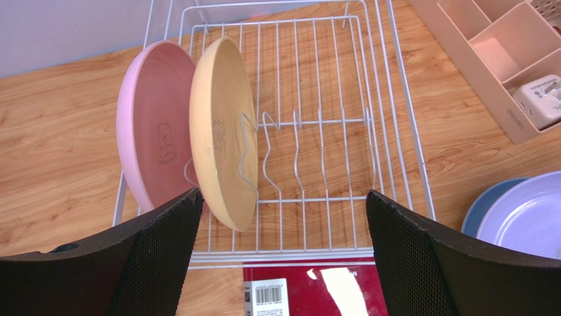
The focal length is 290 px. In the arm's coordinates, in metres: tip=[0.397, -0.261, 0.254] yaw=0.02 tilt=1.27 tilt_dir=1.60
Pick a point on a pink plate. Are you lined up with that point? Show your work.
Pink plate: pixel (155, 141)
Spot straight below the gripper: (290, 245)
Gap right in the image ~ -0.135 m
Gap up in the image ~ 0.086 m
Image right, in the arm's axes = (cos(yaw), sin(yaw)) = (cos(0.02), sin(0.02)) = (1.000, 0.020)
Image up, in the arm's axes = (-sin(yaw), cos(yaw)) = (-0.020, 1.000)
Move = gap right * image right + gap up * image up = -0.135 * (1.000, 0.020) + 0.086 * (-0.020, 1.000) = (-0.137, 0.083) m
Goal = tip + move = (0.397, -0.261) + (-0.137, 0.083) = (0.260, -0.178) m
Distance to move = sqrt((-0.137)**2 + 0.083**2) = 0.160 m
Lined up (within 0.02 m)? 0.160 >= 0.02, so no
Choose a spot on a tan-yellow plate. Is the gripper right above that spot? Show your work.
Tan-yellow plate: pixel (221, 138)
Spot straight below the gripper: (290, 245)
Gap right in the image ~ -0.076 m
Gap up in the image ~ 0.103 m
Image right, in the arm's axes = (cos(yaw), sin(yaw)) = (cos(0.02), sin(0.02)) = (1.000, 0.020)
Image up, in the arm's axes = (-sin(yaw), cos(yaw)) = (-0.020, 1.000)
Move = gap right * image right + gap up * image up = -0.076 * (1.000, 0.020) + 0.103 * (-0.020, 1.000) = (-0.078, 0.101) m
Goal = tip + move = (0.397, -0.261) + (-0.078, 0.101) = (0.319, -0.160) m
Distance to move = sqrt((-0.078)**2 + 0.101**2) = 0.128 m
Lined up (within 0.02 m)? 0.128 >= 0.02, so no
